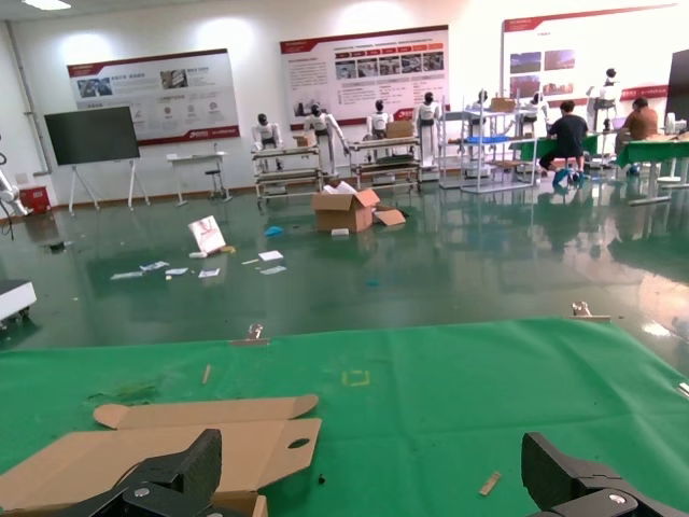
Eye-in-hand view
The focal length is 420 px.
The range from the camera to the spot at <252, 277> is 3.67 m.
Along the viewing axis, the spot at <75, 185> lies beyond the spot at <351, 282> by 3.67 m.
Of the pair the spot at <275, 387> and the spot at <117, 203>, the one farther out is the spot at <117, 203>.
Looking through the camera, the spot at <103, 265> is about 4.26 m away.
